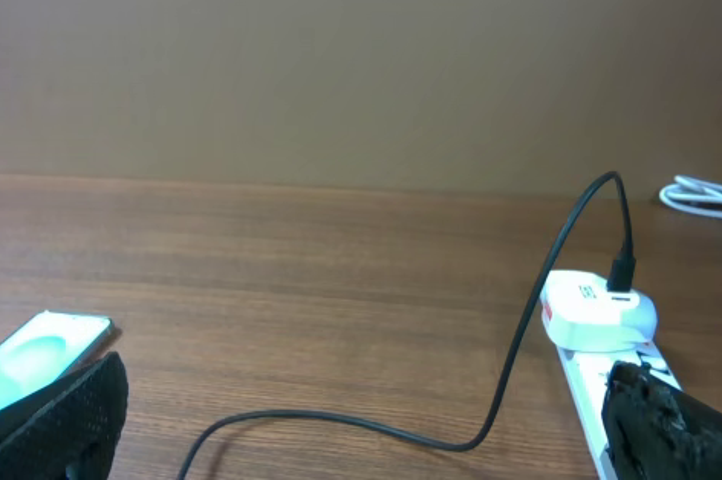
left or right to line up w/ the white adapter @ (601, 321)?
right
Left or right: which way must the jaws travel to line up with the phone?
left
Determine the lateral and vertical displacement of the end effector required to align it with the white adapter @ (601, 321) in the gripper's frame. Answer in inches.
right: 6.0 inches / down: 5.3 inches
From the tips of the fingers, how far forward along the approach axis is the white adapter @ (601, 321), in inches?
7.6 inches
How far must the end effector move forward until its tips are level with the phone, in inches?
8.7 inches
